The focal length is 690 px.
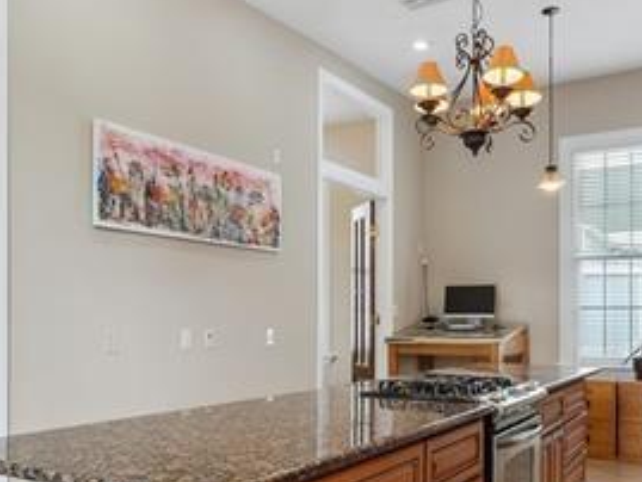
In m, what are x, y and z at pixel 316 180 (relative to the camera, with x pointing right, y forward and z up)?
(-0.04, 5.61, 0.45)

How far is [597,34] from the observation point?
5.73 meters

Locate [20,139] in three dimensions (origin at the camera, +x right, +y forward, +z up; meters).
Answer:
(-1.46, 3.40, 0.47)

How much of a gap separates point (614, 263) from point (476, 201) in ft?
4.79

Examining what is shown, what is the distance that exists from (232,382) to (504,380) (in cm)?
204

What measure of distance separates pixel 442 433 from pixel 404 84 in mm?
5145

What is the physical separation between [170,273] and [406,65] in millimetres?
3275

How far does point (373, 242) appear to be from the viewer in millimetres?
6741

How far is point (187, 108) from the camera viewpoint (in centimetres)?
445

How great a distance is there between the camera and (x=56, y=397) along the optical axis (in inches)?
132

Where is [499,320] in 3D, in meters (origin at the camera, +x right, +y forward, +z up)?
(1.77, 6.84, -0.82)

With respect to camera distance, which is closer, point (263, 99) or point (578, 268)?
point (263, 99)

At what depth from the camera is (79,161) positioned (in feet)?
12.1

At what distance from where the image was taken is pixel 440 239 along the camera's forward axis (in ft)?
24.0

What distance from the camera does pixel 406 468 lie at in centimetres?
196

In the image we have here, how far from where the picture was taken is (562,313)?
660 cm

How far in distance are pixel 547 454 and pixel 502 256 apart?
3.75 meters

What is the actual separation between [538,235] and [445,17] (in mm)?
2432

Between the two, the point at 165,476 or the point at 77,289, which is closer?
the point at 165,476

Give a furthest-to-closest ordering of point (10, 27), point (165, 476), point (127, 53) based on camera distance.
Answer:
point (127, 53) > point (10, 27) > point (165, 476)

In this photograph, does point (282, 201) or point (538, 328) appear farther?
point (538, 328)

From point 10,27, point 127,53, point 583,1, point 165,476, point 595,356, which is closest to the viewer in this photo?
point 165,476

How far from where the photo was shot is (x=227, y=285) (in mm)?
4616
